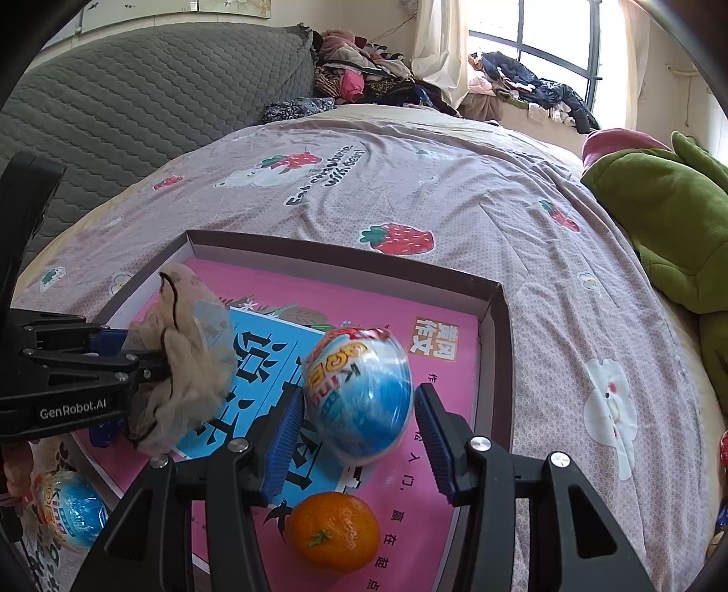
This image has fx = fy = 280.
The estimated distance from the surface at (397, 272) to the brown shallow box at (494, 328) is 80 millimeters.
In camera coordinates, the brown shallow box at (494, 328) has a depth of 173 millimeters.
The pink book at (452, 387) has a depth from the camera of 158 millimeters.
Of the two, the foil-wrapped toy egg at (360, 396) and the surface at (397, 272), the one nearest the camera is the foil-wrapped toy egg at (360, 396).
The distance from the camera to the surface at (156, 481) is 52 millimeters.
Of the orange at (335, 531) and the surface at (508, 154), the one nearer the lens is the orange at (335, 531).
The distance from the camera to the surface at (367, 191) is 340 millimeters.
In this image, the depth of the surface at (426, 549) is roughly 95 millimeters.
